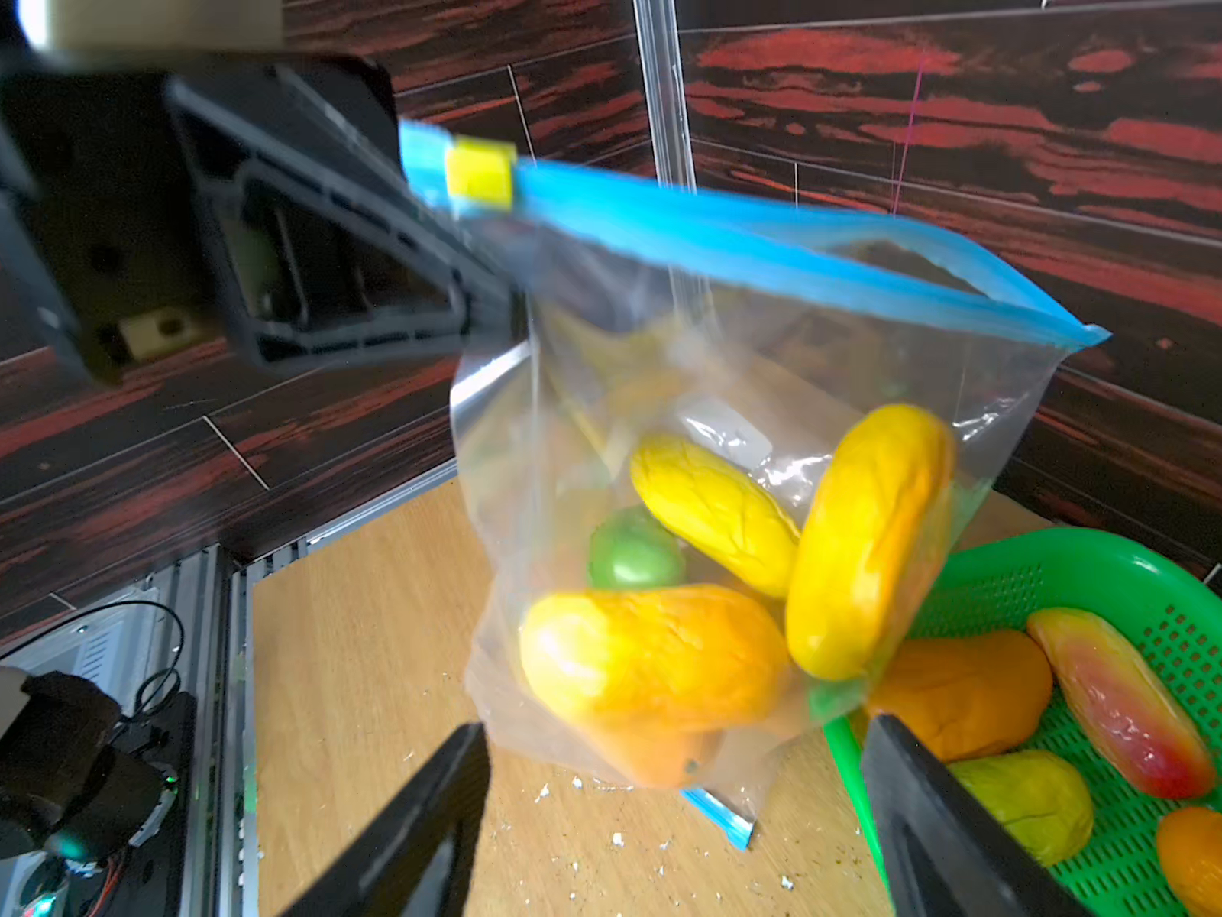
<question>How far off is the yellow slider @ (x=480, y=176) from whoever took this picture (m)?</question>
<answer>around 0.113 m</answer>
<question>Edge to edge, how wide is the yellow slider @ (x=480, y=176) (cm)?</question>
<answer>around 1.5 cm</answer>
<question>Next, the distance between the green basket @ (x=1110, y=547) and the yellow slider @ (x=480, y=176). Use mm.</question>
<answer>around 442 mm</answer>
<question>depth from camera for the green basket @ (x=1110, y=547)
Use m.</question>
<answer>around 0.355 m</answer>
